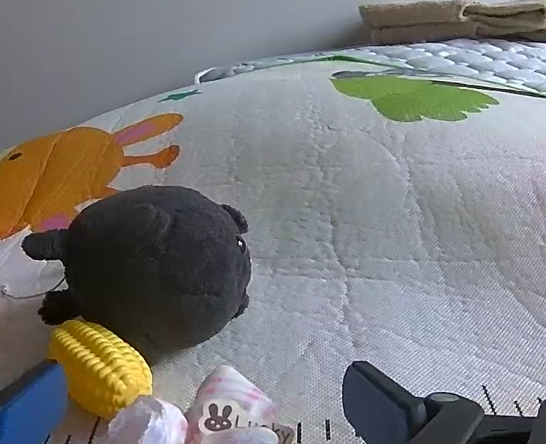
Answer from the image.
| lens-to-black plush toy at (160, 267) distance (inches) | 7.6 |
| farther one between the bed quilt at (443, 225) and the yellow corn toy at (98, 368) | bed quilt |
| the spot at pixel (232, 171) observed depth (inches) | 14.4 |
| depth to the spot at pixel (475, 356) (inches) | 7.5 |
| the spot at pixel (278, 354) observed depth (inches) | 8.3 |
